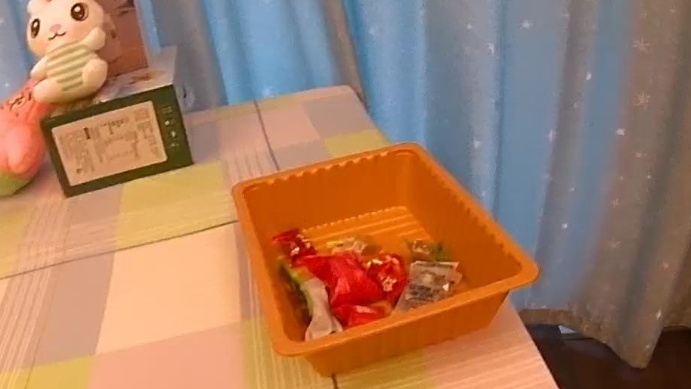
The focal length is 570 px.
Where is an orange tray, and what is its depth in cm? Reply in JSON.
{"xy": [394, 194], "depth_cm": 64.3}
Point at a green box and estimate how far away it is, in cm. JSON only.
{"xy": [121, 135], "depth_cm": 75.4}
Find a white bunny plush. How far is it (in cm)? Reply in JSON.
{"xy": [66, 33], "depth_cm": 69.3}
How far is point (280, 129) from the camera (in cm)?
86.4
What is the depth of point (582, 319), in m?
1.39
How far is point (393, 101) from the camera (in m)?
1.08
